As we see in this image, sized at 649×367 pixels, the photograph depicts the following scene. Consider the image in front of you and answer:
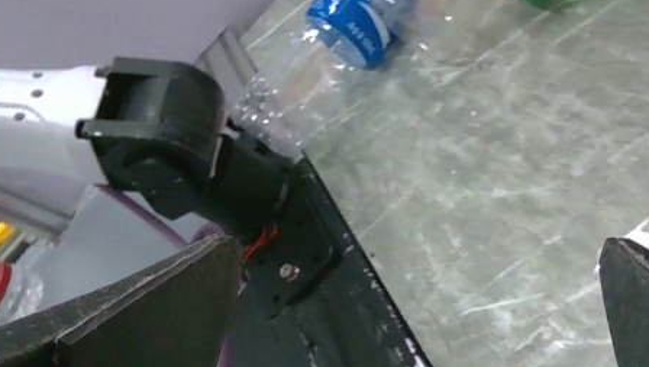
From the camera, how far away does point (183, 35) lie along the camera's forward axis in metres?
0.72

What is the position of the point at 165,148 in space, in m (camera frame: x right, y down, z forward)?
(-0.095, -0.022, 0.412)

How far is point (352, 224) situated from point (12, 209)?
46.2cm

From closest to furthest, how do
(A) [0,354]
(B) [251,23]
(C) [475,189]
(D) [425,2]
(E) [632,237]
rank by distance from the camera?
1. (A) [0,354]
2. (E) [632,237]
3. (C) [475,189]
4. (D) [425,2]
5. (B) [251,23]

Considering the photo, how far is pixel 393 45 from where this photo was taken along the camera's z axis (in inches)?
20.32

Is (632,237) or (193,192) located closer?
(632,237)

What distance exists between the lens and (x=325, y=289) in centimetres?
43.5

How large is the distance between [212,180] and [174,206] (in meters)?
0.03

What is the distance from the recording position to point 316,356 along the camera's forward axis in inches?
16.14

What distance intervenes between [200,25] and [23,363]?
670mm

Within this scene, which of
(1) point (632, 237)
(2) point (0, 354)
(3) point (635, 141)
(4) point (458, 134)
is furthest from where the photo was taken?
(4) point (458, 134)

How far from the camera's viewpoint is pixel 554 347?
11.90 inches

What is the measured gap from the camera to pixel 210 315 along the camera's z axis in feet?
0.47

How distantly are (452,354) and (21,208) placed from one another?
57.5 centimetres

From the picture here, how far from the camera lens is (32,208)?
2.500 ft

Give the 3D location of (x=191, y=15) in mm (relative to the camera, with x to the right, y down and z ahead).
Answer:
(-138, -181, 709)

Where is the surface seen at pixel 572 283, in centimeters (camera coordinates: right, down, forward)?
(12.9, 5.2, 31.0)

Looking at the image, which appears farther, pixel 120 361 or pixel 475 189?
pixel 475 189

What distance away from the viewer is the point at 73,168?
0.43 m

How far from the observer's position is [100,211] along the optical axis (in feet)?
2.40

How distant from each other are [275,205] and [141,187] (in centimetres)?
9.8

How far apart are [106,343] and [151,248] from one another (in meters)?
0.53
